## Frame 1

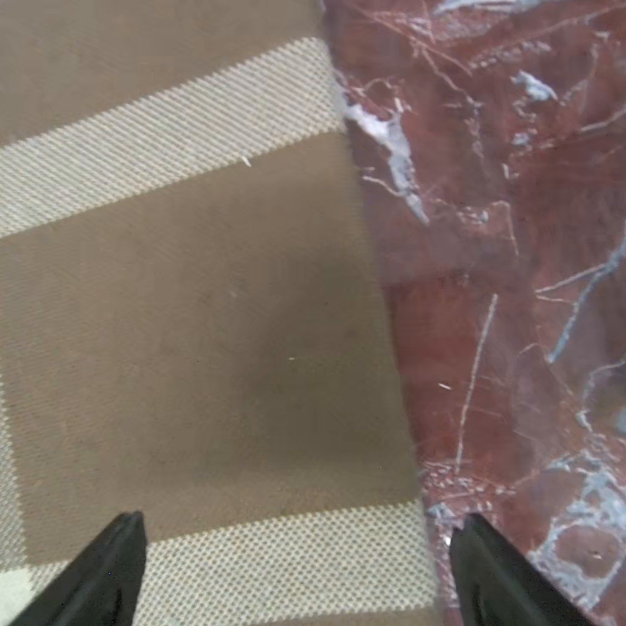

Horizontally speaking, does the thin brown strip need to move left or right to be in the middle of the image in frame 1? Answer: right
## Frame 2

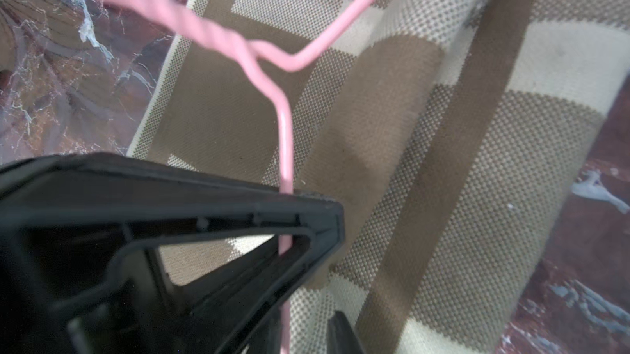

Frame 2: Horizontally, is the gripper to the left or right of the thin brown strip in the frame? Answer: left
